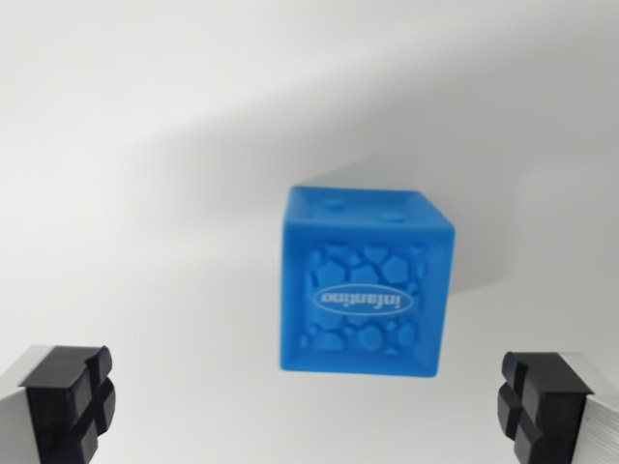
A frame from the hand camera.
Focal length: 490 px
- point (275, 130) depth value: 0.194 m.
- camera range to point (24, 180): 0.200 m.
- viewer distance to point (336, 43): 0.184 m.
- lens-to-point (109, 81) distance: 0.188 m.
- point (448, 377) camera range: 0.230 m.
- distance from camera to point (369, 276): 0.158 m.
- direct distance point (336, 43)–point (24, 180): 0.136 m.
